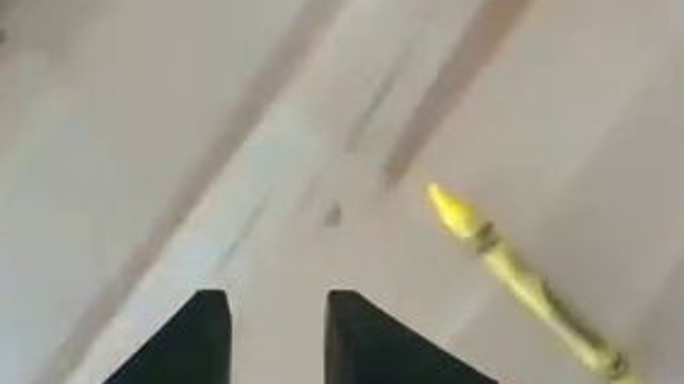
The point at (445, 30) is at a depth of 0.227 metres.
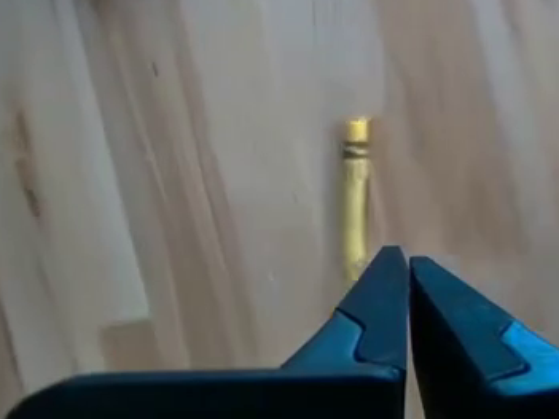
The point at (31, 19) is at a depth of 0.258 metres.
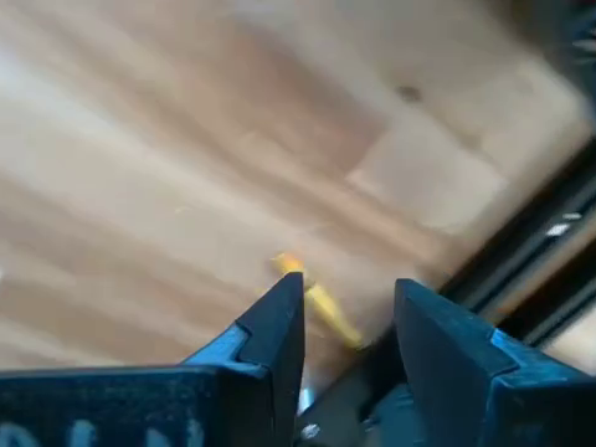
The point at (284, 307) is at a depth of 0.083 metres.
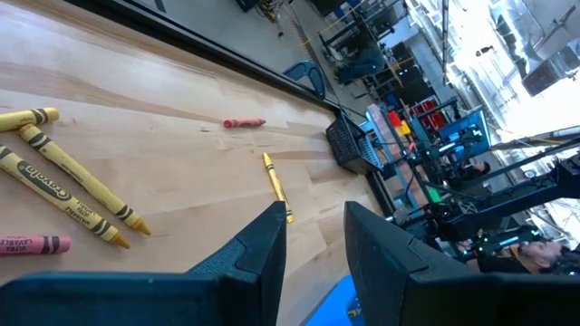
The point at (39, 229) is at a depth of 0.152 metres.
